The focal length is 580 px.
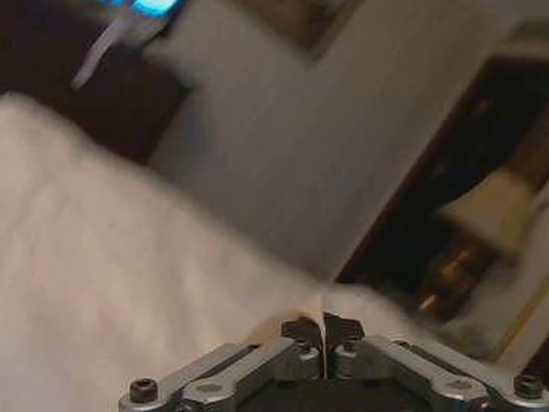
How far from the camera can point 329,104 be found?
144.25 inches

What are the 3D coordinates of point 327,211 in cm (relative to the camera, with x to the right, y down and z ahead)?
(36.0, 3.4, 388.0)

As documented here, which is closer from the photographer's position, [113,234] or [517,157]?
[113,234]

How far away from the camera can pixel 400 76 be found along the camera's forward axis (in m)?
3.728

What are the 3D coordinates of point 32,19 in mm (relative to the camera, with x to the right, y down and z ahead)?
(-1132, -873, 2695)

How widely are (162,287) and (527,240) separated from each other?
2.210 metres

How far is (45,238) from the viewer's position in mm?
856

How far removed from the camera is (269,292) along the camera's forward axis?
53.70 inches

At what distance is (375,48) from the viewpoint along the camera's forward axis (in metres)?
3.629

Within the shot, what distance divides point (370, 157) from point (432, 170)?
418 millimetres

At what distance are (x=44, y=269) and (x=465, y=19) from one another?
358.2cm

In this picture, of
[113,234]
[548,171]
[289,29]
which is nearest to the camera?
[113,234]

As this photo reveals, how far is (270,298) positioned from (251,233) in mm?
2474

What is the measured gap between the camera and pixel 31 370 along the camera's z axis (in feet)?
1.805

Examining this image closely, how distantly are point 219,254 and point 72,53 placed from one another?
1.837 metres

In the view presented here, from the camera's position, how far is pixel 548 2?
343.9cm

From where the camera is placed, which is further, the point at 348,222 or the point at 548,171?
the point at 348,222

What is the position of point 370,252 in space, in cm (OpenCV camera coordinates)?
(64.1, 30.8, 385.5)

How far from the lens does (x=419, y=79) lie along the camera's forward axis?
3.763 m

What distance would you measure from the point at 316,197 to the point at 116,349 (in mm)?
3196

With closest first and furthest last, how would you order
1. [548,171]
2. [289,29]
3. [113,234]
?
1. [113,234]
2. [548,171]
3. [289,29]

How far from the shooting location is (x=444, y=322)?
8.822ft

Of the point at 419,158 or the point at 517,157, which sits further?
the point at 419,158
